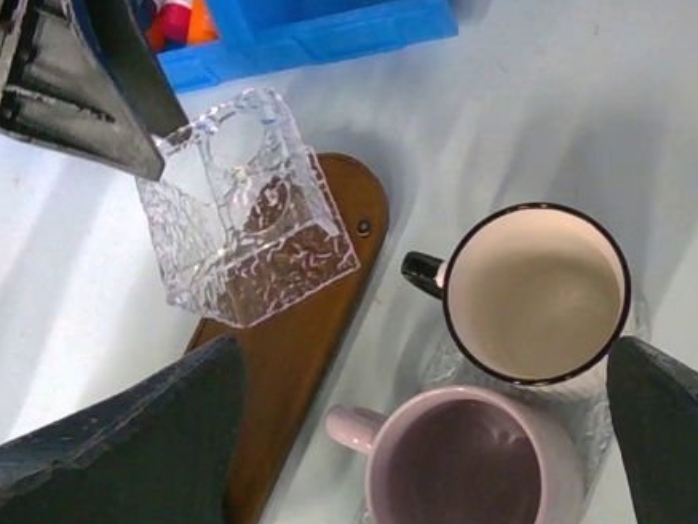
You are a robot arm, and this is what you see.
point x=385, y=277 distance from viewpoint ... 460 millimeters
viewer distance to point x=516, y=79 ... 464 millimeters
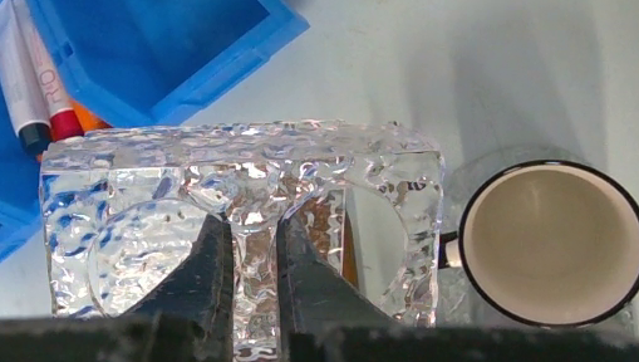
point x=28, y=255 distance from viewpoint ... 538 millimeters
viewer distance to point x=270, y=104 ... 448 millimeters
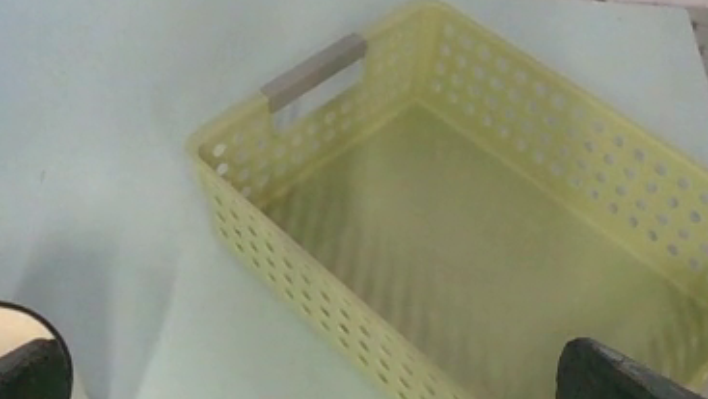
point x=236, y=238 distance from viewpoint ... 483 millimeters
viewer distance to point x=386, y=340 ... 399 millimeters
